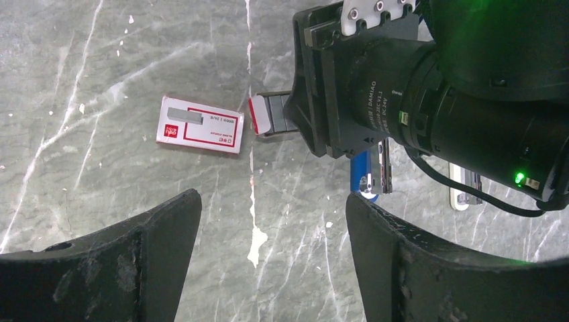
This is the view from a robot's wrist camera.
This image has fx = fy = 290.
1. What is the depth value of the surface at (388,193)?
approx. 316 mm
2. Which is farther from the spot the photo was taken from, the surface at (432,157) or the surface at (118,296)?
the surface at (432,157)
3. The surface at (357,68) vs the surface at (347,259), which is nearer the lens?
the surface at (357,68)
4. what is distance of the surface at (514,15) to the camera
approx. 80 mm
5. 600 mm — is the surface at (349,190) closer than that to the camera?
yes
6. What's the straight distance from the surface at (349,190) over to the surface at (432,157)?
approx. 137 mm
